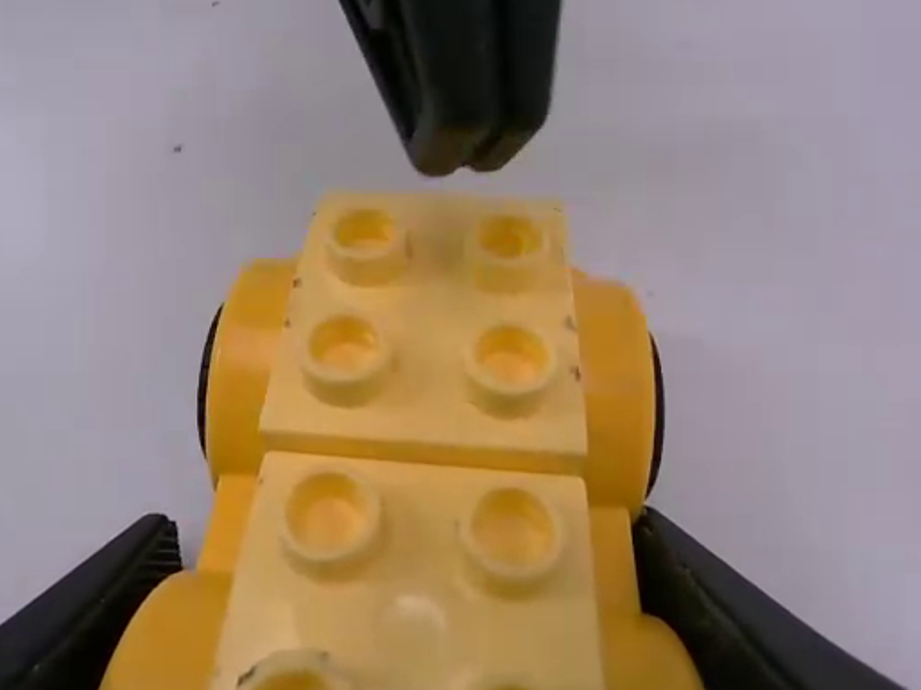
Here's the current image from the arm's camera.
The gap between the jaw tips and the yellow block at [402, 586] is about 3.3 centimeters.
